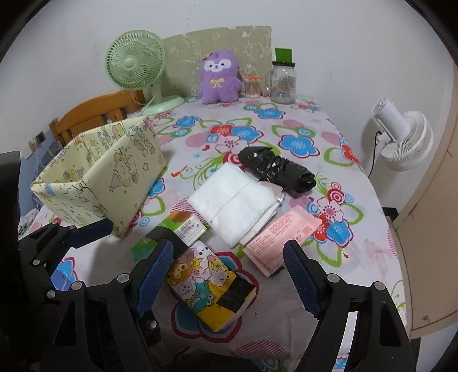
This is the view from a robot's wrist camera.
How much distance separates the camera from the purple plush at (220, 85)? Round it. Reply in plain English.
=> The purple plush at (220, 85) lies at roughly 0.48m from the camera.
Compared to 0.03m, is the white cloth at (231, 200) wider? Write 1 for yes and 0 for no.
=> 1
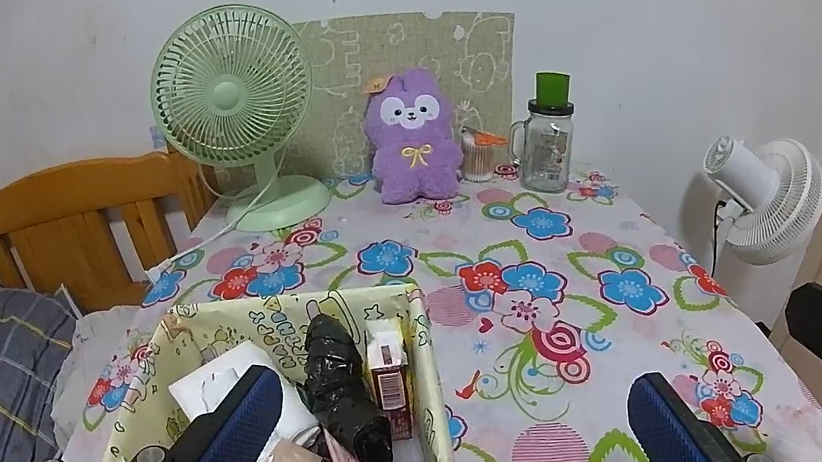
How much distance separates the camera from the green lid at (551, 87)? Round it. Reply in plain English.
=> The green lid at (551, 87) lies at roughly 0.58m from the camera.
Compared to 0.2m, is the purple plush bunny at (408, 120) wider? Write 1 for yes and 0 for no.
=> 0
